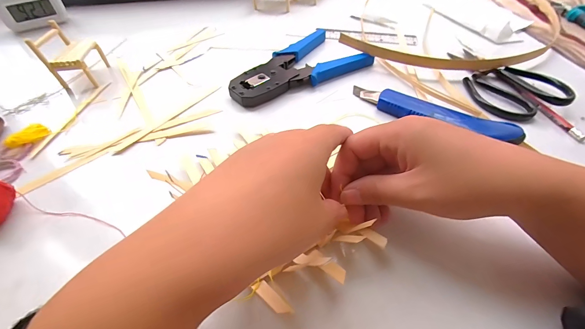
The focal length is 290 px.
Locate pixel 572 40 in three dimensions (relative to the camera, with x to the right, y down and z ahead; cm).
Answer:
(41.1, -18.2, 42.8)

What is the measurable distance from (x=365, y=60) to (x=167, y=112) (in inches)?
10.17

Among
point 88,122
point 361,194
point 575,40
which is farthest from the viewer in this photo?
point 575,40

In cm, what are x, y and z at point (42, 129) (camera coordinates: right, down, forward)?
(-26.4, -3.7, 30.6)

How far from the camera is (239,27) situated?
484 mm

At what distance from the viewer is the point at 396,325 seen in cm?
18.9

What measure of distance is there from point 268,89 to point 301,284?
0.218m

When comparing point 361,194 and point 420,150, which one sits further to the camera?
point 361,194

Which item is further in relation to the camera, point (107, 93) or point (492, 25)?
point (492, 25)

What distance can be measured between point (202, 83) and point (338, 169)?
0.238m

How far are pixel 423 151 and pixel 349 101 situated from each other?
6.97 inches

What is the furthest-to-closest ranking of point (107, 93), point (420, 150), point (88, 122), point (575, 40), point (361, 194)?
point (575, 40), point (107, 93), point (88, 122), point (361, 194), point (420, 150)

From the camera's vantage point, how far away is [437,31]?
17.73 inches

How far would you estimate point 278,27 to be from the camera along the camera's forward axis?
0.474 metres

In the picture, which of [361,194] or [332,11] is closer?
[361,194]

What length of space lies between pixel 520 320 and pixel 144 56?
48.8 centimetres

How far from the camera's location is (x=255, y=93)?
332mm

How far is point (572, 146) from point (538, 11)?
1.045 ft

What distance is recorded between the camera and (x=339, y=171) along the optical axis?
21.6 centimetres

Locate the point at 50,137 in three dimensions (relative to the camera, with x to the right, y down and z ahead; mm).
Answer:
(-251, -28, 301)

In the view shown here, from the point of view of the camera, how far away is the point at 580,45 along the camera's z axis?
0.421 metres

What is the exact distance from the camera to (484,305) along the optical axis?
0.657ft

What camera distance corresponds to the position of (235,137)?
301mm
